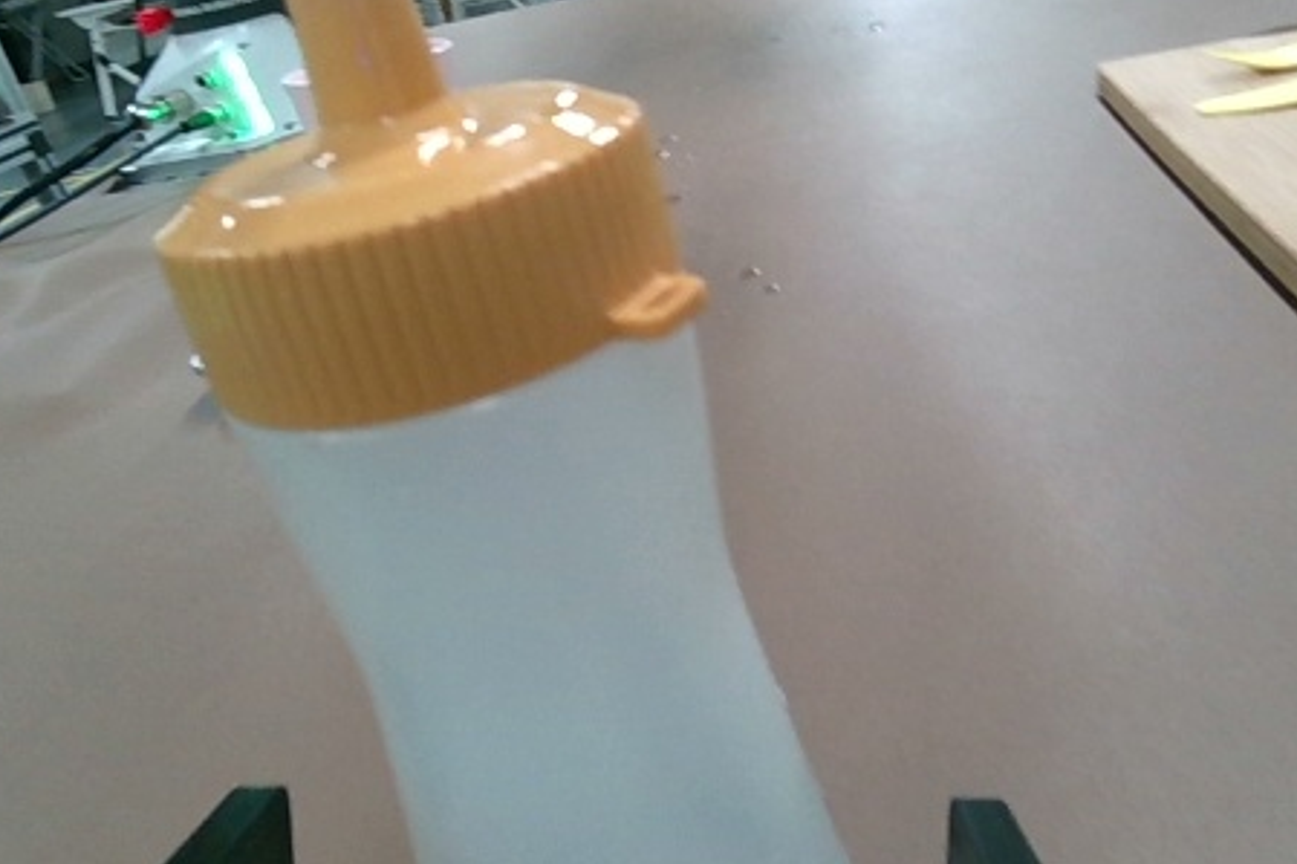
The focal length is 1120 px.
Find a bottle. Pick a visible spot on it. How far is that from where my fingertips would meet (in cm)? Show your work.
Where the fingertips would meet: pixel (629, 819), depth ≈ 16.4 cm
Bottle: pixel (437, 293), depth ≈ 9.3 cm
Forward = object depth - fingertip depth = 9.3 - 16.4 = -7.1 cm
Right of the fingertips ≈ -1.1 cm
Down from the fingertips ≈ -7.0 cm
Straight-line distance = sqrt(forward^2 + right^2 + down^2) = sqrt((-7.1)^2 + (-1.1)^2 + (-7.0)^2) = 10.0 cm
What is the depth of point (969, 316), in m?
0.425
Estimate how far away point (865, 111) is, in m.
0.718
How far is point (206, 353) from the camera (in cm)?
10.7
